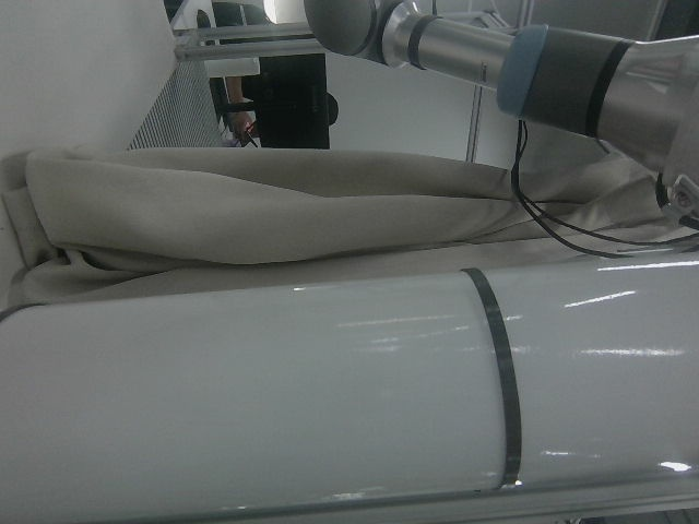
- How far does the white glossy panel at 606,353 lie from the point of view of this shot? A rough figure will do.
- ~0.24 m
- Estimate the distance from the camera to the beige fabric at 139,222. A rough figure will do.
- ~0.57 m
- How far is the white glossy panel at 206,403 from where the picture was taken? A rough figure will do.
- ~0.24 m
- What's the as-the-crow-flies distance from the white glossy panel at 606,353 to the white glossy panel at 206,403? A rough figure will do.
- ~0.19 m
